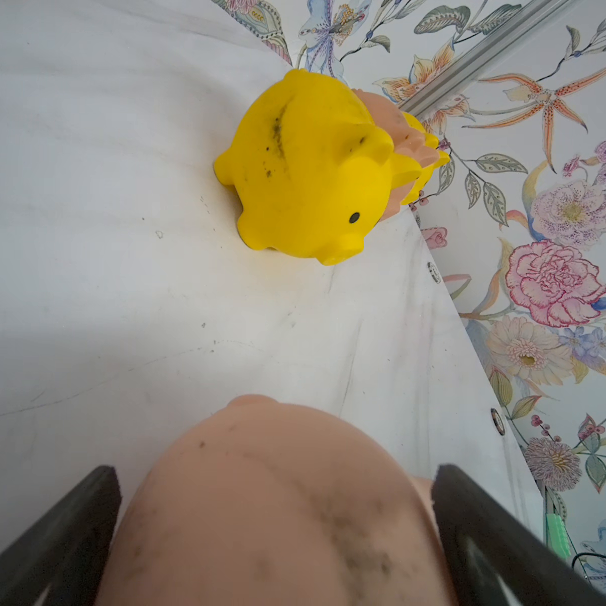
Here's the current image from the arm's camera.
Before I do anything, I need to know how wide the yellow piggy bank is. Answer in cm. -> 10 cm
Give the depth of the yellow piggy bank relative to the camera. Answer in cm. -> 19 cm
